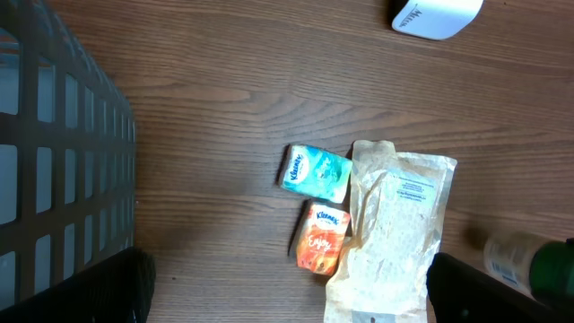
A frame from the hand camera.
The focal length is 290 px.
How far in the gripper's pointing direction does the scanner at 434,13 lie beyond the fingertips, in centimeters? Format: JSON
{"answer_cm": 30.6}
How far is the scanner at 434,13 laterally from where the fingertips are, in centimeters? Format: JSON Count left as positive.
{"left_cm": -16.9}
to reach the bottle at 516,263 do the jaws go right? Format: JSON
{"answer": true}
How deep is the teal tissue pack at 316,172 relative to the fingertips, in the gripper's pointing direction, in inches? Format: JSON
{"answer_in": 8.6}
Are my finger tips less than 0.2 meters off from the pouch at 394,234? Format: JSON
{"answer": false}
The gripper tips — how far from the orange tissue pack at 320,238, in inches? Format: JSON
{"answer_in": 9.7}
